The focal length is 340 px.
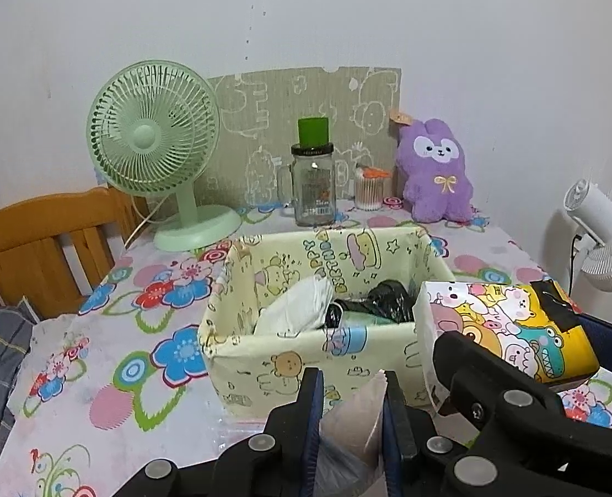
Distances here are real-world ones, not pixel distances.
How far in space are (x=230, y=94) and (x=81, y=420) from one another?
0.60 meters

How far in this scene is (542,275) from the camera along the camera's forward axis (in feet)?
1.35

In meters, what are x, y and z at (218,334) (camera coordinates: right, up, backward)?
(-0.065, -0.061, -0.238)

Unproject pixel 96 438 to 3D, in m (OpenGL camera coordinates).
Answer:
(-0.207, -0.168, -0.240)

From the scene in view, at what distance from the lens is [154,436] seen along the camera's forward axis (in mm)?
246

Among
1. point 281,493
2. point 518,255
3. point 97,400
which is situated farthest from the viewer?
point 518,255

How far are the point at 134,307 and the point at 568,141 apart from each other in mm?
990

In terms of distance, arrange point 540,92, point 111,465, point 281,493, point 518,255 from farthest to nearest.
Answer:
1. point 540,92
2. point 518,255
3. point 111,465
4. point 281,493

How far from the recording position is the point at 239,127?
2.156ft

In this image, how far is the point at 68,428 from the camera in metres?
0.25

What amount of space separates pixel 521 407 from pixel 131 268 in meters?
0.59

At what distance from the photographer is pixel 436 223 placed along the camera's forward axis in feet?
1.93

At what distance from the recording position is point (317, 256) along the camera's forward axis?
13.65 inches

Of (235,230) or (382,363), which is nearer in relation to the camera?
(382,363)

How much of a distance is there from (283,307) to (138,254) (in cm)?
39.5

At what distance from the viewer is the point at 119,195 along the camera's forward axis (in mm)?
657

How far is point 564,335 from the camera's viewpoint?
10.5 cm

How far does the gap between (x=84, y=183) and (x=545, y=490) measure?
88.6cm

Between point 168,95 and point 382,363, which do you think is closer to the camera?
point 382,363

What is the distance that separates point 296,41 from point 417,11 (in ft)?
0.82

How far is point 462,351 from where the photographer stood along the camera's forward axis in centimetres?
9.2

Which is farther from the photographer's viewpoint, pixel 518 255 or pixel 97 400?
pixel 518 255

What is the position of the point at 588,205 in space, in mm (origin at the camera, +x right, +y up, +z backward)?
(602, 119, -545)
